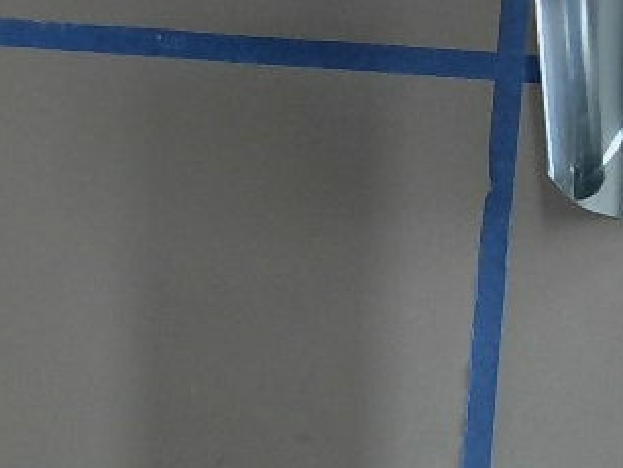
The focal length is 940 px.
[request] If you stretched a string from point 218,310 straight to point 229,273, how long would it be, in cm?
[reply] 1.4 centimetres.
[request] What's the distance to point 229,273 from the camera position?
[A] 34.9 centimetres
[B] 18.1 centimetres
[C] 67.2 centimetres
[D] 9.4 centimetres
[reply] [A] 34.9 centimetres
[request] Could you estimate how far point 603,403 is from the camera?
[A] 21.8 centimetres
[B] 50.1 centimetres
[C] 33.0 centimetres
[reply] [C] 33.0 centimetres
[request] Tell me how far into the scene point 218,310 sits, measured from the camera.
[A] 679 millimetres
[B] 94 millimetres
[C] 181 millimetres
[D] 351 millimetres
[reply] [D] 351 millimetres
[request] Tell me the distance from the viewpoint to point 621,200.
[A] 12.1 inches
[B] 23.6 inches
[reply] [A] 12.1 inches
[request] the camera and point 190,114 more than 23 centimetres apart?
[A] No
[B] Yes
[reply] [B] Yes
